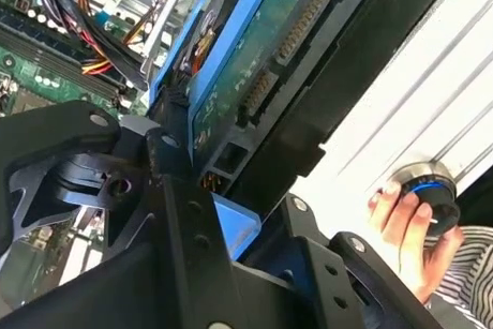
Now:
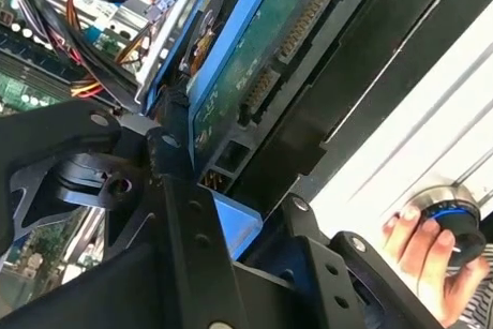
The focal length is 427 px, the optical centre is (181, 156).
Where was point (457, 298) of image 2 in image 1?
[436, 267]
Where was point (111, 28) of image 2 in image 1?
[117, 15]
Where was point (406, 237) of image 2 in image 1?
[388, 210]
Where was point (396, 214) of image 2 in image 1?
[379, 190]
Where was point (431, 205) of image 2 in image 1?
[411, 179]
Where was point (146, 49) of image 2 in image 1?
[148, 33]
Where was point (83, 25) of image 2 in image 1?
[92, 11]
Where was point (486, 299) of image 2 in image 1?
[470, 279]
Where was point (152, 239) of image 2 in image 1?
on the gripper
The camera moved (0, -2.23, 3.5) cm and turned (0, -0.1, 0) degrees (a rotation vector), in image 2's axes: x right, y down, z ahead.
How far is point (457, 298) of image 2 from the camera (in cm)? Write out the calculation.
Match in image 1: (436, 267)
Lens distortion: small
Corrected for the turn = (436, 267) rotated by (0, 0.1, 0) degrees = (437, 267)
Shift in y = 267 - 298 = -31 px
Pixels from centre = 267 - 156 = 111 px
Depth = (focal length * move down - pixels from centre * move ahead) / shift = (427 * (-2.23) - 111 * 3.5) / (-31) = (-952.21 - 388.5) / (-31) = -1340.71 / (-31) = 43.2 cm
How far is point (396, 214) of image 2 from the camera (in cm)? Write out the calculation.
Match in image 1: (379, 190)
Lens distortion: small
Corrected for the turn = (379, 190) rotated by (0, 0.1, 0) degrees = (380, 190)
Shift in y = 190 - 214 = -24 px
Pixels from centre = 190 - 156 = 34 px
Depth = (focal length * move down - pixels from centre * move ahead) / shift = (427 * (-2.23) - 34 * 3.5) / (-24) = (-952.21 - 119) / (-24) = -1071.21 / (-24) = 44.6 cm
